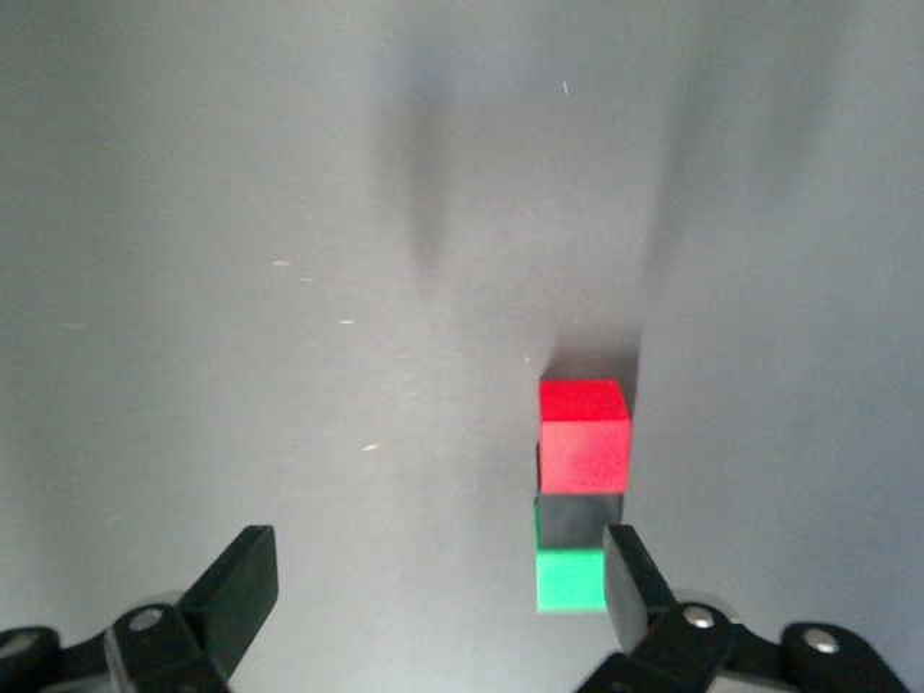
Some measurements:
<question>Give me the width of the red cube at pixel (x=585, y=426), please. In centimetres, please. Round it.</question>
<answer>Maybe 3cm.</answer>
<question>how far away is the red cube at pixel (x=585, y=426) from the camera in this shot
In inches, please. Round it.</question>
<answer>Somewhere near 8in.</answer>
